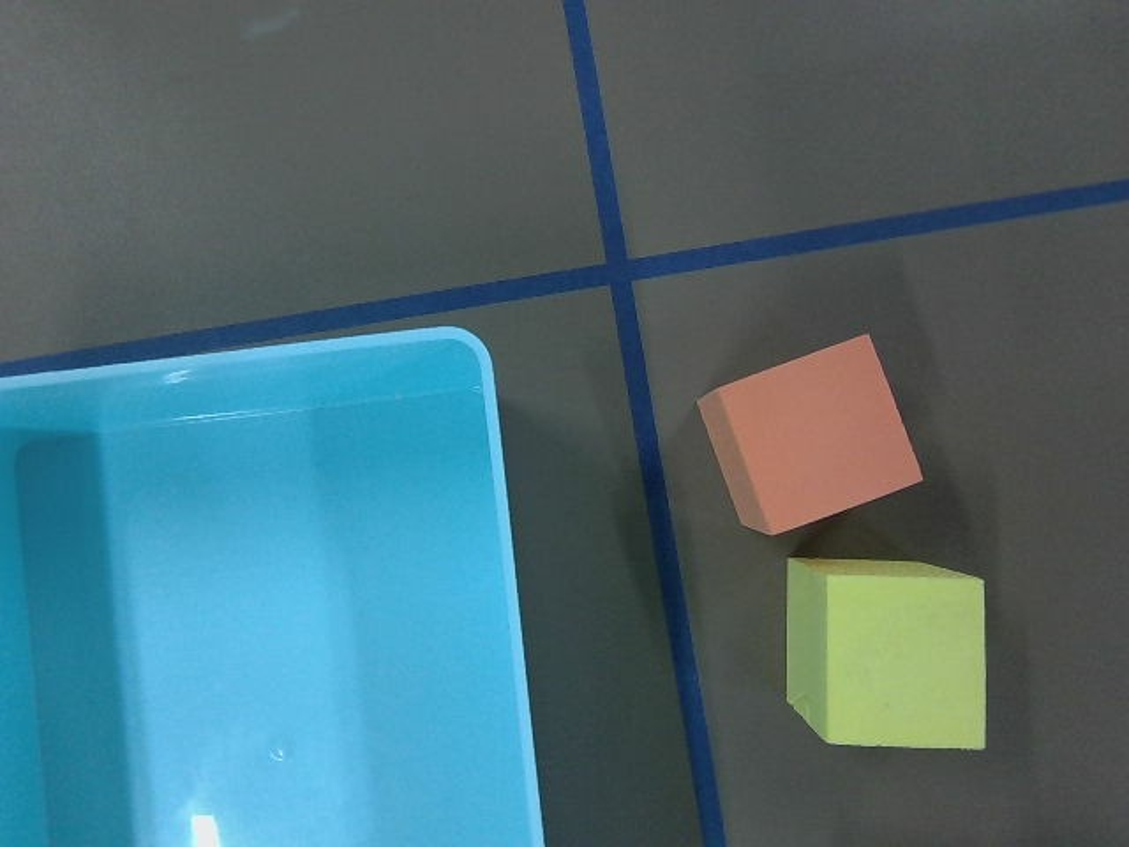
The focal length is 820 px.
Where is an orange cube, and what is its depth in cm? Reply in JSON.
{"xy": [808, 440], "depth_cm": 31.7}
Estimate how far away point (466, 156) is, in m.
0.38
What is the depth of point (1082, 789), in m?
0.37
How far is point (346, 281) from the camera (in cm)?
38.0
